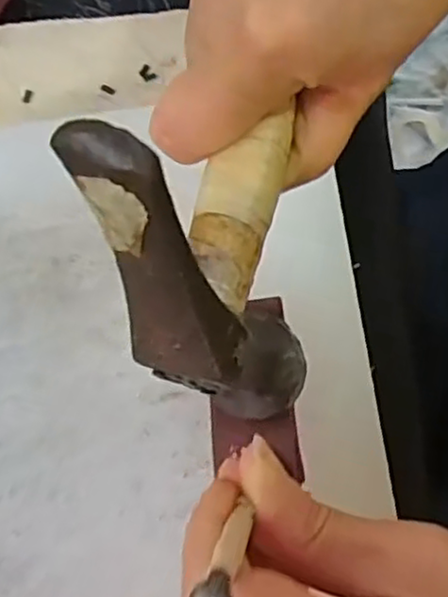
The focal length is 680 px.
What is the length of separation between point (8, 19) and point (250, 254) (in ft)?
0.723

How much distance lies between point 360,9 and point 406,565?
13.4 centimetres

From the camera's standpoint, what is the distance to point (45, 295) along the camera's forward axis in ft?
0.836

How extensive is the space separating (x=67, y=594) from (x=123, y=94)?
7.37 inches

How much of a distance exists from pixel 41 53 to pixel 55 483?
0.178 m

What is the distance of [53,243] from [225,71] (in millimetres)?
122

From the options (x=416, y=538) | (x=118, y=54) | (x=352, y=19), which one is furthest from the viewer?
(x=118, y=54)

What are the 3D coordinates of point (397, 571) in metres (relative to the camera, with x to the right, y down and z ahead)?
(0.042, 0.064, 0.170)

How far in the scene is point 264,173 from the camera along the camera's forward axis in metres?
0.174

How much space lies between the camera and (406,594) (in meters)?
0.168

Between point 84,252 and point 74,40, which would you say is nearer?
point 84,252

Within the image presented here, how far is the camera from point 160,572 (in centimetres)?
22.9

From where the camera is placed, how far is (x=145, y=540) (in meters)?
0.233

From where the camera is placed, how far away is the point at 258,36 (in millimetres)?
153

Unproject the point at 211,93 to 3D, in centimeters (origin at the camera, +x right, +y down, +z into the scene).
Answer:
(-0.3, -5.1, 16.4)

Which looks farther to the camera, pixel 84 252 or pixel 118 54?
pixel 118 54

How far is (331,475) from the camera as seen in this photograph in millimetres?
240

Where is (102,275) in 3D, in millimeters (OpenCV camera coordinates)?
(-43, -10, 254)

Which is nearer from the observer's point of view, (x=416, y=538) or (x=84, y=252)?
(x=416, y=538)

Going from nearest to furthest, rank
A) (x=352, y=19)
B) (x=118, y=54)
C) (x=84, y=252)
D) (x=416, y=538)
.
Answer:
1. (x=352, y=19)
2. (x=416, y=538)
3. (x=84, y=252)
4. (x=118, y=54)

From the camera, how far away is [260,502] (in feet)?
0.573

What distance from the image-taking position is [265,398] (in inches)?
8.53
